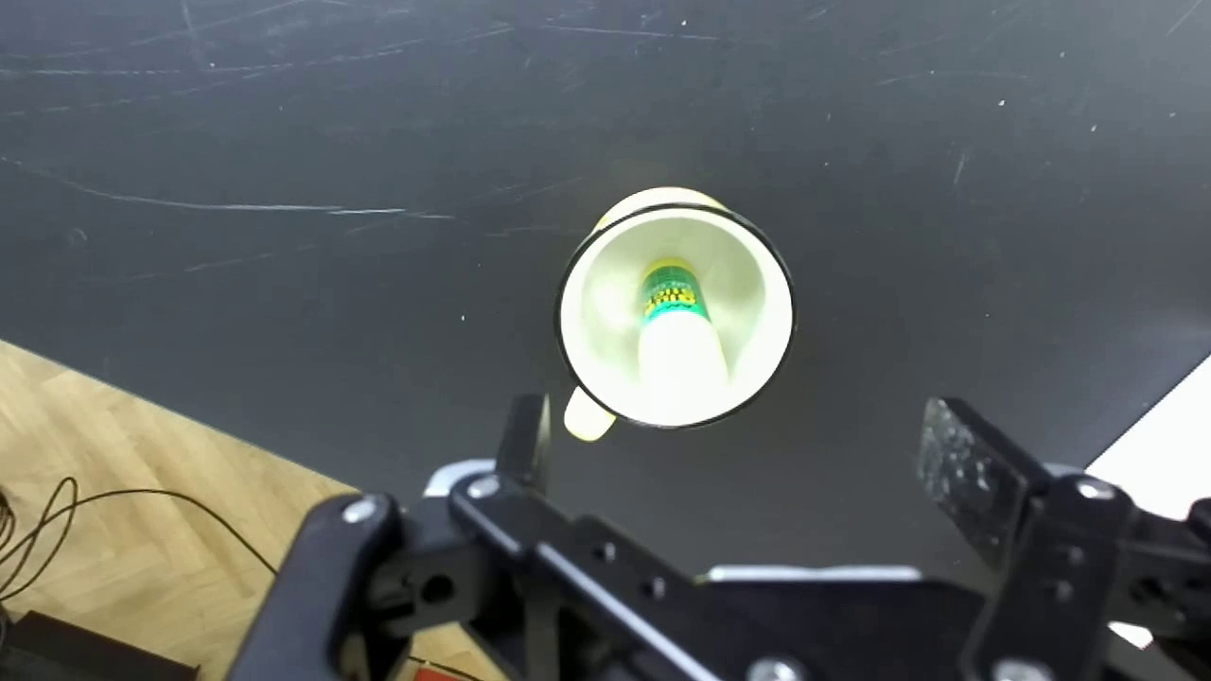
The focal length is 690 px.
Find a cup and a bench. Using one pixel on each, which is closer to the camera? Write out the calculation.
Cup: at (605, 323), depth: about 29.7 cm
Bench: at (331, 283), depth: about 36.7 cm
Comparison: 29.7 < 36.7
Answer: cup
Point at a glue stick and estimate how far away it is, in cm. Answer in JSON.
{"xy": [680, 327], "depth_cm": 26.3}
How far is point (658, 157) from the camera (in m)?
0.338
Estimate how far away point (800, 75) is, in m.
0.323
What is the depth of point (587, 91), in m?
0.329
